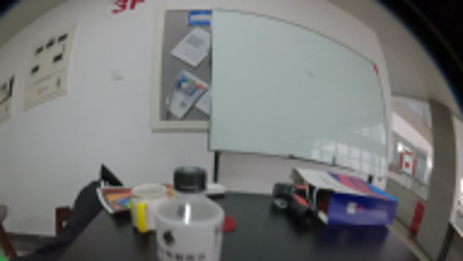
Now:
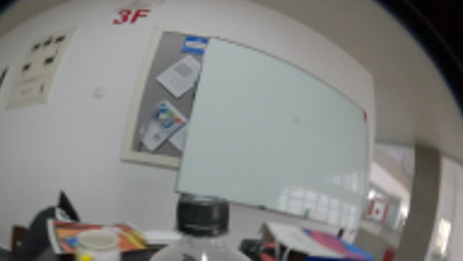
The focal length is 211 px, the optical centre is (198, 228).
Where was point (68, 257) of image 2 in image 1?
[121, 214]
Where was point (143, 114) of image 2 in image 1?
[165, 87]
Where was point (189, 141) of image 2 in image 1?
[214, 104]
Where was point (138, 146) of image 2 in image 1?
[166, 115]
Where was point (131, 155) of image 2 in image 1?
[161, 125]
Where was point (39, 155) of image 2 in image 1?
[70, 141]
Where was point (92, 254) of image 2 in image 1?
[146, 202]
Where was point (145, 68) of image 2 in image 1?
[158, 46]
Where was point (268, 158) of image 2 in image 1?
[291, 111]
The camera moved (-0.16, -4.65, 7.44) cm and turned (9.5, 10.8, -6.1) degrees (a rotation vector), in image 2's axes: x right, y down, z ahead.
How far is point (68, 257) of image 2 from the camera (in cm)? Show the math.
In image 1: (121, 214)
Lens distortion: too large to triangulate
Depth ≈ 42.6 cm
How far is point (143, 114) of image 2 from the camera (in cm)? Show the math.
In image 1: (165, 87)
Lens distortion: too large to triangulate
Depth ≈ 116.6 cm
